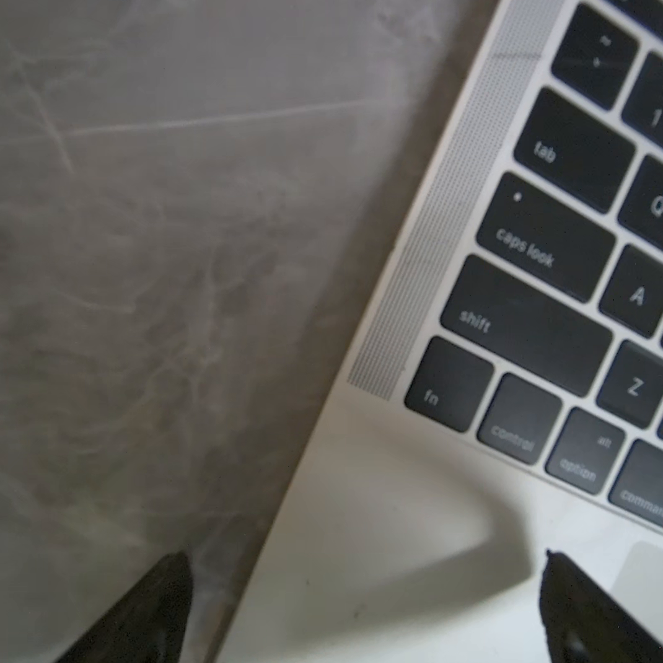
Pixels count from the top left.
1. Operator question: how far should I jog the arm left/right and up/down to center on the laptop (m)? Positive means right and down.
0.069, -0.036
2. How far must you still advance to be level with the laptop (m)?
0.024
